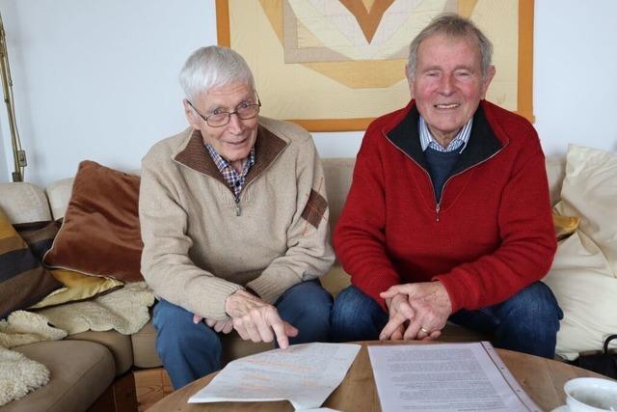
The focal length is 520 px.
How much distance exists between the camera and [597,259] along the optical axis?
1.53 metres

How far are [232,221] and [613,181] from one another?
126cm

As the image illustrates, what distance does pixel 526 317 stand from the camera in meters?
1.23

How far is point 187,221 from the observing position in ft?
4.72

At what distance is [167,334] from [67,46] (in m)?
1.53

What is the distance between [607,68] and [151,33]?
73.6 inches

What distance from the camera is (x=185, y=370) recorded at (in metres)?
1.28

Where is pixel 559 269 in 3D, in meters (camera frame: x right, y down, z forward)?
(0.76, 0.19, 1.56)

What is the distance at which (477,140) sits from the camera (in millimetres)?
1351

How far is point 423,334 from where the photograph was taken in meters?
1.14

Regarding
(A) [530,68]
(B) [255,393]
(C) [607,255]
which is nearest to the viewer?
(B) [255,393]

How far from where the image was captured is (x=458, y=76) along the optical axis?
129 centimetres

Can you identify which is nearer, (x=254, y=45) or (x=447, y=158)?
(x=447, y=158)

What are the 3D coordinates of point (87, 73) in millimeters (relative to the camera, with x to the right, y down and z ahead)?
(-957, -571, 2238)

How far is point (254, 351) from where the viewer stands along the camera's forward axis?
1.47 m

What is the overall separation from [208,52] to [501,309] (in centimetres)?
99

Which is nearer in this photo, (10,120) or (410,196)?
(410,196)

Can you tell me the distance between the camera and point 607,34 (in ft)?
6.72

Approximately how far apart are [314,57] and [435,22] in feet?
2.87

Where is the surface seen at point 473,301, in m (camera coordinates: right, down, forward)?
(0.38, 0.22, 1.19)

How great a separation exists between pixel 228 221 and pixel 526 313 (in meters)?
0.81

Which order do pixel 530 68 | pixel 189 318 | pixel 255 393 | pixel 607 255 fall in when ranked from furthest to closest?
pixel 530 68, pixel 607 255, pixel 189 318, pixel 255 393

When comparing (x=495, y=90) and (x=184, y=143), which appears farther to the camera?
(x=495, y=90)
